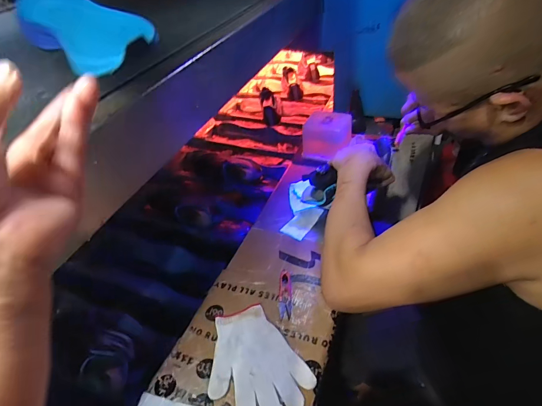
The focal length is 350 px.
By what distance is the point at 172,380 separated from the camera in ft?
1.85

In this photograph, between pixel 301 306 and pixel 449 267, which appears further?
pixel 301 306

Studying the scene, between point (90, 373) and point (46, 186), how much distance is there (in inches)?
20.46

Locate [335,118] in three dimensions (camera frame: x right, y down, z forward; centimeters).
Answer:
(17.5, -22.9, 95.7)

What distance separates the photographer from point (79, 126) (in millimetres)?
218

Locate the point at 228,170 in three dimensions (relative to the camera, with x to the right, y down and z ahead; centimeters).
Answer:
(-12.0, -9.3, 100.3)

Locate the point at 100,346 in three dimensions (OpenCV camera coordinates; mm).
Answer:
(-306, 257, 633)

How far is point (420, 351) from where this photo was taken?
0.69 meters

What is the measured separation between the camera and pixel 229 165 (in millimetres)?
1001

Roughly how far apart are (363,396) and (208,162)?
79.5 centimetres

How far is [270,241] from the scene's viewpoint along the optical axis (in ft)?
2.56

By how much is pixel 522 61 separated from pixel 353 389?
0.70 m

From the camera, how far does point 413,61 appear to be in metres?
0.42

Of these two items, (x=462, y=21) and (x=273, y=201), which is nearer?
(x=462, y=21)

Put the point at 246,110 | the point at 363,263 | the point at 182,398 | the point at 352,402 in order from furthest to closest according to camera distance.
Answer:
the point at 246,110, the point at 352,402, the point at 182,398, the point at 363,263

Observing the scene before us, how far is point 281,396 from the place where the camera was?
531mm

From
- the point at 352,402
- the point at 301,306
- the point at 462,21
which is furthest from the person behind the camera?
the point at 352,402

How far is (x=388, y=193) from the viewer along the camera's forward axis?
49.91 inches

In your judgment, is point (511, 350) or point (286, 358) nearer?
point (286, 358)

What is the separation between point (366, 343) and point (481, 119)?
0.53 meters

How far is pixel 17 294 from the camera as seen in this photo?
0.16 metres

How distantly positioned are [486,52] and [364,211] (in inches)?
10.19

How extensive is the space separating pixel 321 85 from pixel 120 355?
1.23 m
